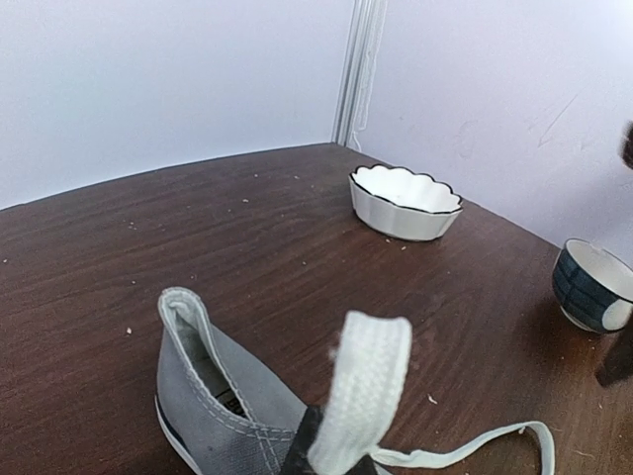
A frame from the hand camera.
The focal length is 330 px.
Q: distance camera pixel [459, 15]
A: ~47.8 cm
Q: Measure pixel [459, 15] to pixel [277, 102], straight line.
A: ~38.5 cm
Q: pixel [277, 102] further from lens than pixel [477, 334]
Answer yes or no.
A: Yes
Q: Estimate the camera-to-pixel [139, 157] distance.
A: ~43.9 cm
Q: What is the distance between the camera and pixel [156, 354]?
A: ~18.7 cm
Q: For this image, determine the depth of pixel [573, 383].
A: ~20.7 cm
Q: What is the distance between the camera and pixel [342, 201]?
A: ~42.9 cm
